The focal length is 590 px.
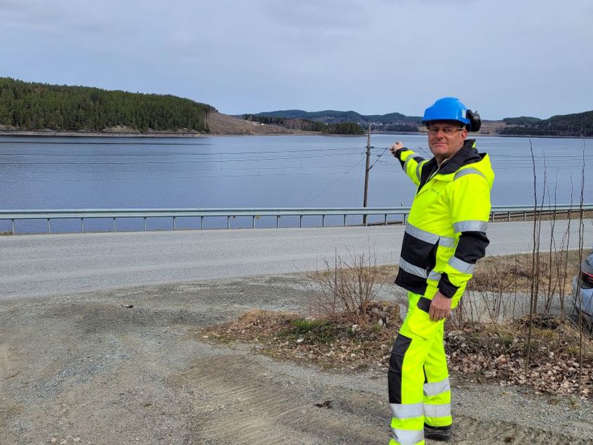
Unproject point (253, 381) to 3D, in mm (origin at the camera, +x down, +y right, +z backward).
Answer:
(1413, -380, -5197)

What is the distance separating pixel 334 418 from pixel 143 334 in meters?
3.32

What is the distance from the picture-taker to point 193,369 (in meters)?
5.60

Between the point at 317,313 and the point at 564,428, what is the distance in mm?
3692

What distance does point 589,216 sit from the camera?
26.8 m

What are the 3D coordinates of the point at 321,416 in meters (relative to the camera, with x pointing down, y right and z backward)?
(1.46, 0.18, -4.41)

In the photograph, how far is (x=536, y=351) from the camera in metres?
5.51

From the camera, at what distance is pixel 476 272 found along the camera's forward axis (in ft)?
36.3

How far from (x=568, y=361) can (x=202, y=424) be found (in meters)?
3.32

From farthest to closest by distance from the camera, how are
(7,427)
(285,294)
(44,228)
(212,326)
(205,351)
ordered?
(44,228), (285,294), (212,326), (205,351), (7,427)

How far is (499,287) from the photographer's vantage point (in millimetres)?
6993

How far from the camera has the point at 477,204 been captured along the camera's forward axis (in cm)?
339

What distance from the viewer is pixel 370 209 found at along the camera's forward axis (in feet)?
74.8

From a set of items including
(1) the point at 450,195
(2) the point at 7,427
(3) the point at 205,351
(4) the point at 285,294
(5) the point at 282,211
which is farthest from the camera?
(5) the point at 282,211

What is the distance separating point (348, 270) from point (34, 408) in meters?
6.58

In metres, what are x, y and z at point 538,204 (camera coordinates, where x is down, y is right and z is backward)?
(-1.14, 15.19, -37.06)

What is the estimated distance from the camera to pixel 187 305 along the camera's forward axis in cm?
857

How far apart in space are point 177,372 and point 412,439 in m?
2.68

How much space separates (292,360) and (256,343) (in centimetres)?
76

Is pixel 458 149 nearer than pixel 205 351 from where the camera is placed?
Yes

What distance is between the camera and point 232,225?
3201 cm

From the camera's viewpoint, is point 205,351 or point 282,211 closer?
point 205,351

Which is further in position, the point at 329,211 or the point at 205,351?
the point at 329,211
